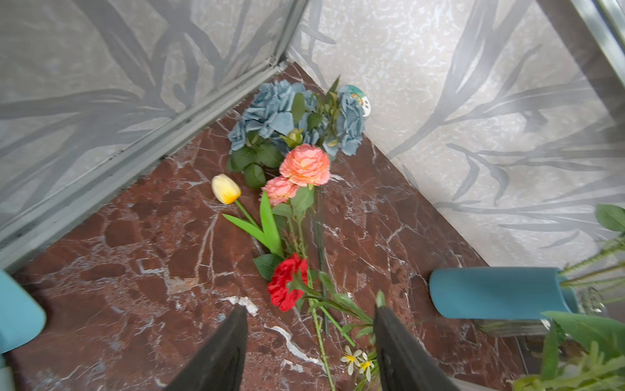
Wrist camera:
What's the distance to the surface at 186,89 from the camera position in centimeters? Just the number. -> 38.0
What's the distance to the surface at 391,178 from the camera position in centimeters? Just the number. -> 58.4
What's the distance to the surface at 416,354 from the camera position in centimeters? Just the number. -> 6.5
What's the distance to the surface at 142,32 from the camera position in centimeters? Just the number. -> 24.9
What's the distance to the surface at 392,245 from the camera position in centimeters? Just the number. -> 50.1
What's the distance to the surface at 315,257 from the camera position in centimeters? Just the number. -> 39.3
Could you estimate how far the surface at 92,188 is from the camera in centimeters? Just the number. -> 30.5
